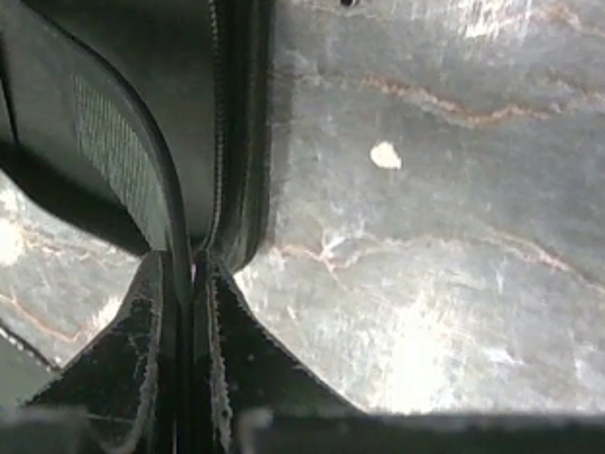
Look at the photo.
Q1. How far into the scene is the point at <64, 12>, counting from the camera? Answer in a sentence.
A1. In camera coordinates, the point at <64, 12> has a depth of 20.0 cm.

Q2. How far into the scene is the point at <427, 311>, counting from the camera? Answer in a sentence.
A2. In camera coordinates, the point at <427, 311> has a depth of 18.4 cm.

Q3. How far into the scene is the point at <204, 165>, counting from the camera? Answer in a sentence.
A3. In camera coordinates, the point at <204, 165> has a depth of 19.6 cm.

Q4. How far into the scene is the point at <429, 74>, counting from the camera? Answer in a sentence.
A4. In camera coordinates, the point at <429, 74> has a depth of 15.6 cm.

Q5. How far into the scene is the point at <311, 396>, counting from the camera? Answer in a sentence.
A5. In camera coordinates, the point at <311, 396> has a depth of 8.3 cm.

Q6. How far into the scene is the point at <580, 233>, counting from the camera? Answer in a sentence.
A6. In camera coordinates, the point at <580, 233> has a depth of 15.4 cm.

